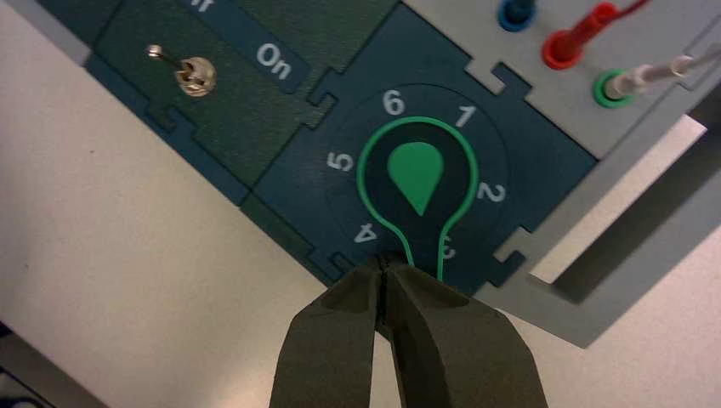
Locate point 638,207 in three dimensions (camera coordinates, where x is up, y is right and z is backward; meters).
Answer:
(-0.001, 0.121, -0.152)

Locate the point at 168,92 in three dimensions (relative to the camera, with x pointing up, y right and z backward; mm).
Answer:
(51, -83, -160)

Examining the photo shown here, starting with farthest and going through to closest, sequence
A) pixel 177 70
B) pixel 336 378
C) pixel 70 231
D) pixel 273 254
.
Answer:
1. pixel 70 231
2. pixel 273 254
3. pixel 177 70
4. pixel 336 378

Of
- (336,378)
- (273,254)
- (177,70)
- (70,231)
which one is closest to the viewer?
(336,378)

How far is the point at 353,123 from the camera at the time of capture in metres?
0.149

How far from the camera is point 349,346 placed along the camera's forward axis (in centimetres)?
7.2

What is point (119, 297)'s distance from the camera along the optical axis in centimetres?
27.3

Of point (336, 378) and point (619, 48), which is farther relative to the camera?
point (619, 48)

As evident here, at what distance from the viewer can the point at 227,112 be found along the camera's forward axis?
15.7cm

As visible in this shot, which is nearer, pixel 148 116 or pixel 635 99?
pixel 635 99

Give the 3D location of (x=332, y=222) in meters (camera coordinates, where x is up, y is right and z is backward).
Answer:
(-0.007, -0.009, -0.153)

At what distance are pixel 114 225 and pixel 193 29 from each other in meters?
0.181

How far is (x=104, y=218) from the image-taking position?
0.269m

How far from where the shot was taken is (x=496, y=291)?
0.477 feet

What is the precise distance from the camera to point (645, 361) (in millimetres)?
213

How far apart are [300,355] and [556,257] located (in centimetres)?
15.0

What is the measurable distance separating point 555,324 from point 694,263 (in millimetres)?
130

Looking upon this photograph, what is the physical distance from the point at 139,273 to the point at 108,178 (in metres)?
0.074

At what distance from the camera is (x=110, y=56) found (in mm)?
164

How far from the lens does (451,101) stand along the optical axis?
0.467ft

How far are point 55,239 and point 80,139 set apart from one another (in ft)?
0.266

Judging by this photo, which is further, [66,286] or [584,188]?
[66,286]
